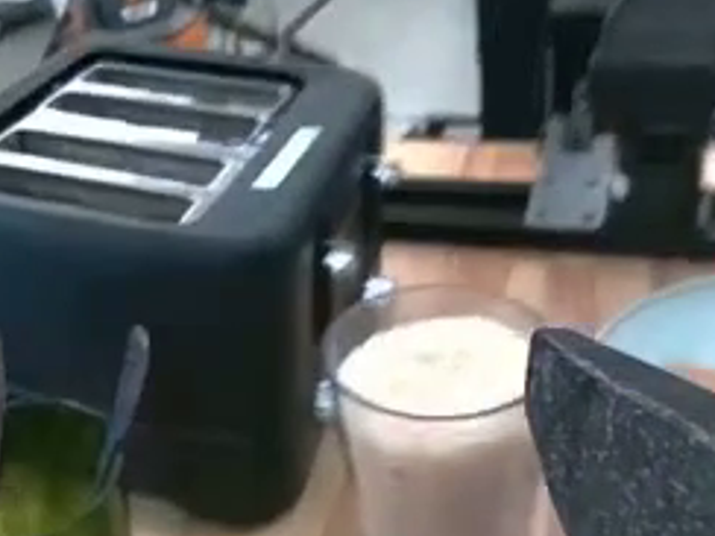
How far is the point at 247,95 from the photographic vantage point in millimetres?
574

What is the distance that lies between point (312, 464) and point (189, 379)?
105 millimetres

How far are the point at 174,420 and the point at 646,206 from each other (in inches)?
14.92

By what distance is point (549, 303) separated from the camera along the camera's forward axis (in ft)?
2.140

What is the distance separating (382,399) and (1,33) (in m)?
4.822

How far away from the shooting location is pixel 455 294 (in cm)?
41.2

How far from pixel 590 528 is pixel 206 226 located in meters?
0.340

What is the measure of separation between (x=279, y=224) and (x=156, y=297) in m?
0.065

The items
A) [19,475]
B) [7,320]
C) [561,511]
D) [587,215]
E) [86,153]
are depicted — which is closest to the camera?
[561,511]

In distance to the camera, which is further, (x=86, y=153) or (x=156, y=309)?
(x=86, y=153)

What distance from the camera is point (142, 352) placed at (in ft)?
1.221

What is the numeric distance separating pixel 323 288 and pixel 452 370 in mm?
114

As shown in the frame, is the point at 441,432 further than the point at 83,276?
No

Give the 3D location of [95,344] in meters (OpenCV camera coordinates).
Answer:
(-0.126, 0.037, 0.444)

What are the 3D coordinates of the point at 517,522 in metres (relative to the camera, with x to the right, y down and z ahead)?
(0.058, 0.096, 0.384)

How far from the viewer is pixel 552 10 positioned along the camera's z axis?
1058 mm

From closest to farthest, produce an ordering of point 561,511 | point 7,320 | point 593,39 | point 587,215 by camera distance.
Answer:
point 561,511, point 7,320, point 587,215, point 593,39

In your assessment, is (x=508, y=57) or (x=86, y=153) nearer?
(x=86, y=153)

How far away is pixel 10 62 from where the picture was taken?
4.194m

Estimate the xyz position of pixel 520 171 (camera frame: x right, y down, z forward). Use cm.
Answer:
(12.9, -8.1, 81.5)

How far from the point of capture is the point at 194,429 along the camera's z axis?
460 mm

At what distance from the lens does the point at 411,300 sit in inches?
16.05

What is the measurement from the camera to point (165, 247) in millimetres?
416
